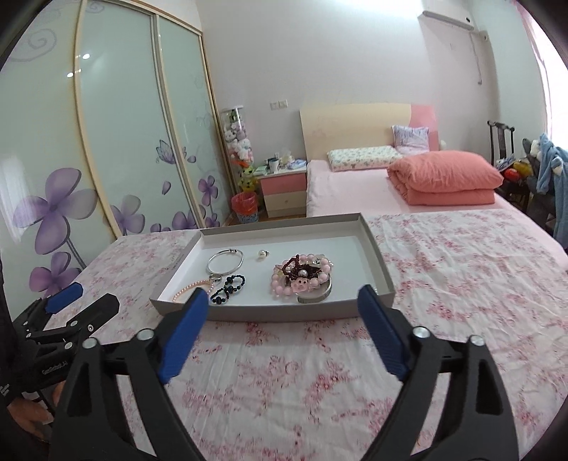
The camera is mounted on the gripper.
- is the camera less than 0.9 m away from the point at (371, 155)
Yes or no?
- No.
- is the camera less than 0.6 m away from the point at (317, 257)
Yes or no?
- Yes.
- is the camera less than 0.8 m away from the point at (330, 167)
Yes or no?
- No.
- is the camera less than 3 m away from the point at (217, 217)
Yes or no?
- Yes.
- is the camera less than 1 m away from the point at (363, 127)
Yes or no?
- No.
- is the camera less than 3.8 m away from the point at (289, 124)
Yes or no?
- Yes.
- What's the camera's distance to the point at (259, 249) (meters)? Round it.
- That's 0.4 m.
